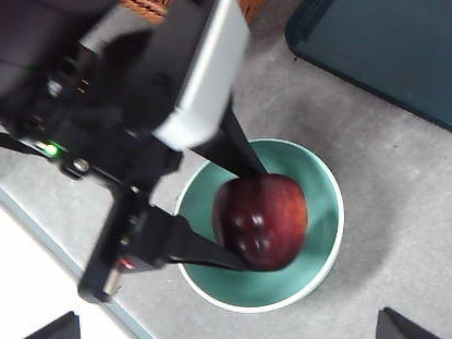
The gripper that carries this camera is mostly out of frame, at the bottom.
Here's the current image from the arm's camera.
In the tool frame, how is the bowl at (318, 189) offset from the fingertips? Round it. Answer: Go 6 centimeters right, 4 centimeters down and 21 centimeters forward.
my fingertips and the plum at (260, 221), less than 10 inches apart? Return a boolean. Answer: true
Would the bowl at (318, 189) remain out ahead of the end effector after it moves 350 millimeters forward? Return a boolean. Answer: false
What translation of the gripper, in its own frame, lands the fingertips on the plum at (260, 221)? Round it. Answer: In the gripper's frame, the offset from the fingertips to the plum at (260, 221) is 2 centimeters right, 4 centimeters down and 15 centimeters forward.
